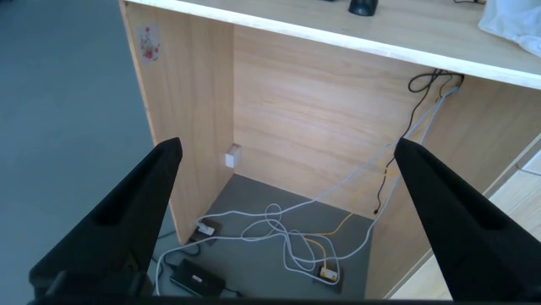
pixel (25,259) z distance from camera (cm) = 111
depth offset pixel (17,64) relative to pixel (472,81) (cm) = 132
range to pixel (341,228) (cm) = 126
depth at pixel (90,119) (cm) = 170
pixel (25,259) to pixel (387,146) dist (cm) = 147
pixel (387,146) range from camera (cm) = 105
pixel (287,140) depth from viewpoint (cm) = 119
